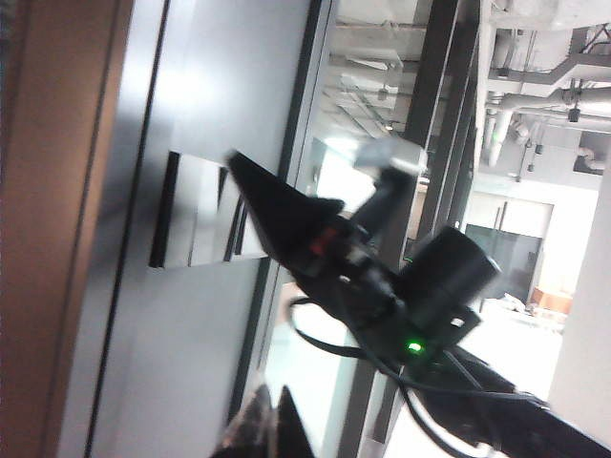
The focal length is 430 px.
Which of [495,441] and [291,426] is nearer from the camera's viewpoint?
[291,426]

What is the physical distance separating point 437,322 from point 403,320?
26 mm

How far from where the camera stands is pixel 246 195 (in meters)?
0.29

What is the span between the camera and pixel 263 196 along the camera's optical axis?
297 millimetres

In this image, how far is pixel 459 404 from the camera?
31.4 cm

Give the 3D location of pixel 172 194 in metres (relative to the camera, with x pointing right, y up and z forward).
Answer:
(-0.103, 0.026, 0.316)

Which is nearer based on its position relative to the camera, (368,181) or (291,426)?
(291,426)

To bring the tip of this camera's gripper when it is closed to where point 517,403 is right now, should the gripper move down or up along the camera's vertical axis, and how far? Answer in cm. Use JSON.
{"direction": "down", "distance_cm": 8.9}

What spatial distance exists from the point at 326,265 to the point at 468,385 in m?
0.14

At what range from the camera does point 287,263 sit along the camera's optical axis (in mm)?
294

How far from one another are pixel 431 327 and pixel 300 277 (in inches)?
4.24

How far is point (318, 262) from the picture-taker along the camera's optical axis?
291 mm

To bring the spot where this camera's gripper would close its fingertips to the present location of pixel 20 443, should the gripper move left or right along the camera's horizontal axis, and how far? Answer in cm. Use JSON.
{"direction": "left", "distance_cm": 16.6}

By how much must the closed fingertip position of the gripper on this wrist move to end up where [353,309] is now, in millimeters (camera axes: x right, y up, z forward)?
(38, -19, 216)

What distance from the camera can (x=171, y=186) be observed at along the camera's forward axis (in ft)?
1.03

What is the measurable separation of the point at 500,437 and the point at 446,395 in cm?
5.2

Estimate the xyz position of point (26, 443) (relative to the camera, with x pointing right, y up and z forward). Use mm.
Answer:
(-172, -128, 259)

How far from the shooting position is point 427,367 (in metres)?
0.33

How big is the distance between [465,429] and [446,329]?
7.2cm

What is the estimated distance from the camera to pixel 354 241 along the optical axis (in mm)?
299

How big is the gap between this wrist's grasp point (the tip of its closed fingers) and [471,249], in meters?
0.27

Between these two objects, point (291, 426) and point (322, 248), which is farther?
point (322, 248)

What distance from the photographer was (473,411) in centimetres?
31.4

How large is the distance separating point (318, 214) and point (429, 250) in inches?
3.96

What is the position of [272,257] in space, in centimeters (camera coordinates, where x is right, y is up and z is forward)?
(-2.9, -1.9, 30.4)
